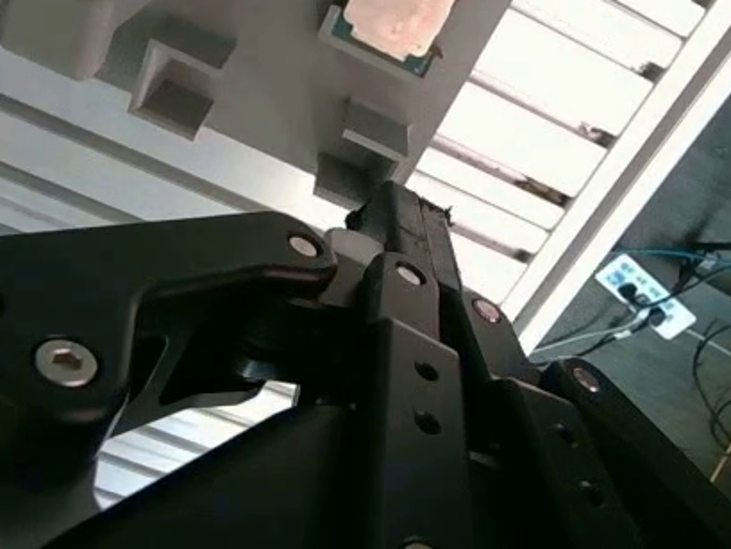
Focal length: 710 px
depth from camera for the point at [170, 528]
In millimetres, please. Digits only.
64
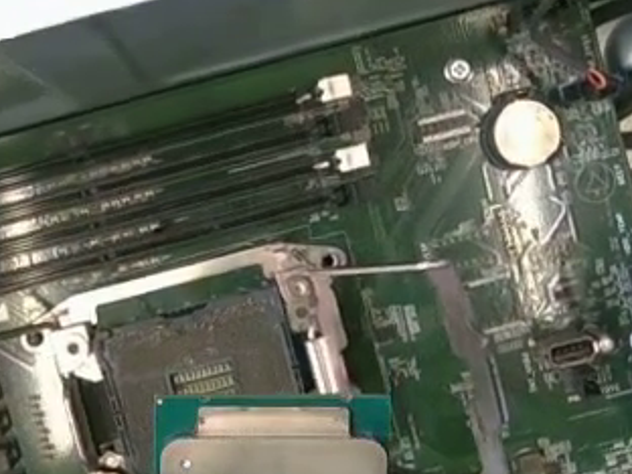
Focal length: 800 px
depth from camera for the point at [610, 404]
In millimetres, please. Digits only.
264
